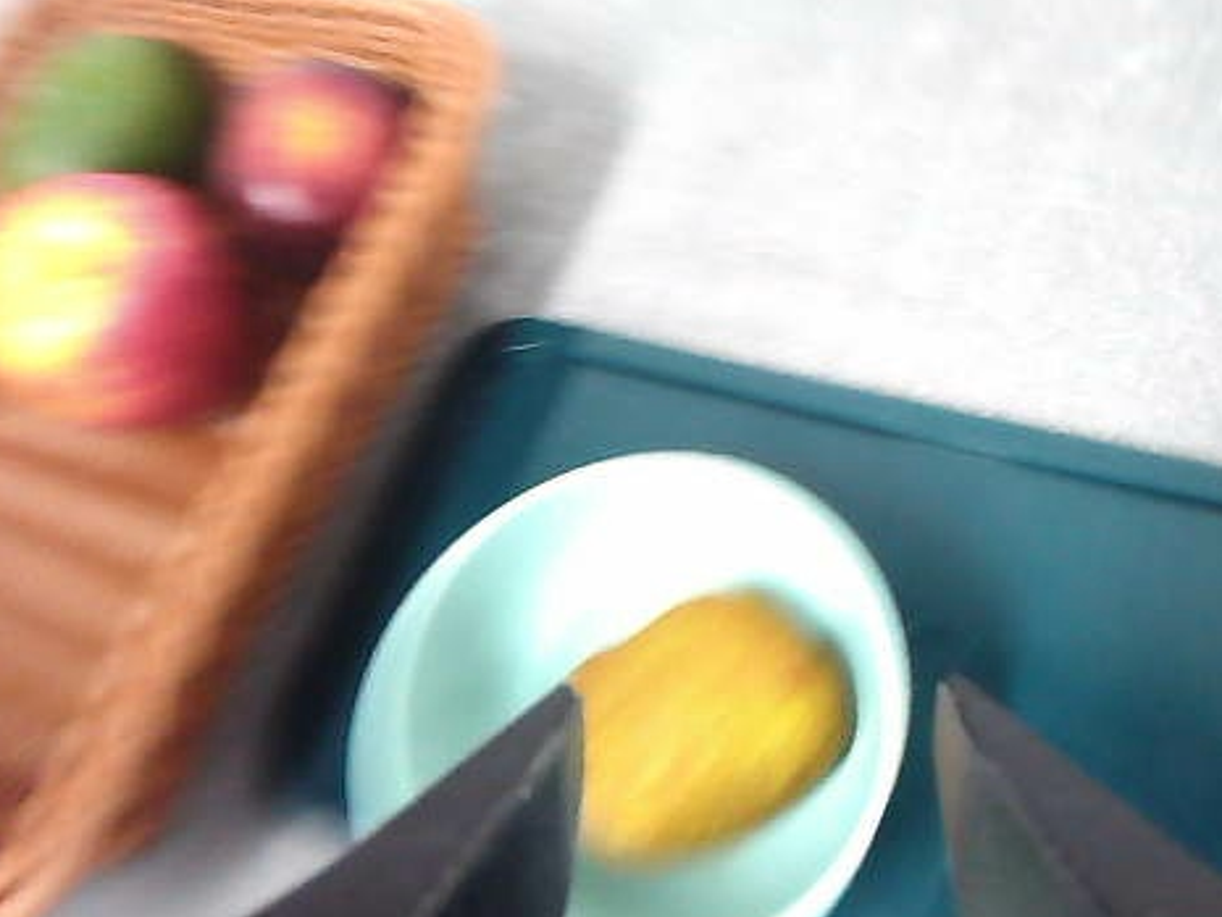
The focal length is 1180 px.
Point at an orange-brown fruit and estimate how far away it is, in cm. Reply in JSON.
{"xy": [710, 721], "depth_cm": 26.6}
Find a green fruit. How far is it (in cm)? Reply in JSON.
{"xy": [116, 106], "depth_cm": 36.4}
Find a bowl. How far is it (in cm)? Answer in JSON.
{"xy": [458, 692], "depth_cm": 28.7}
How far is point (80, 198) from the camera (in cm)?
32.7
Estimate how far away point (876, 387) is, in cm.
34.2
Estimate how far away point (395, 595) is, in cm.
34.7
